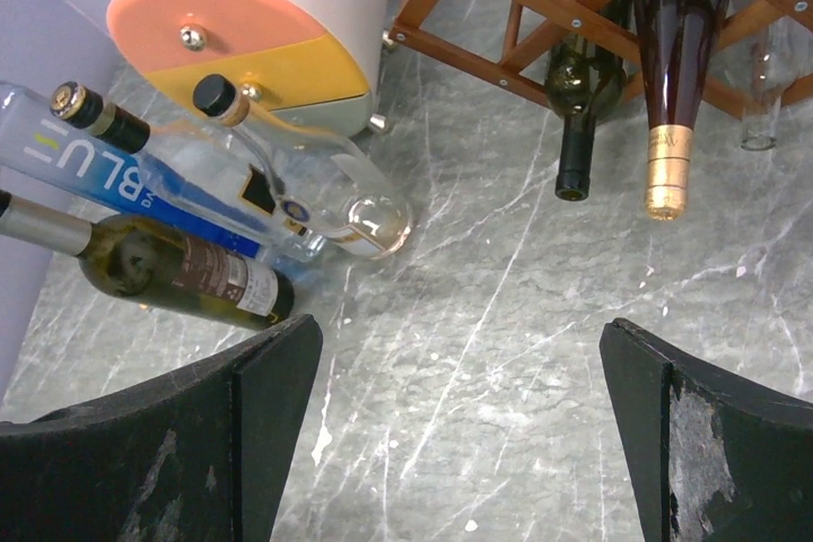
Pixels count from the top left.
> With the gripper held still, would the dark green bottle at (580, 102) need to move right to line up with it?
no
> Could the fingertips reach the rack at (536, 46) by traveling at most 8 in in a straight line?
no
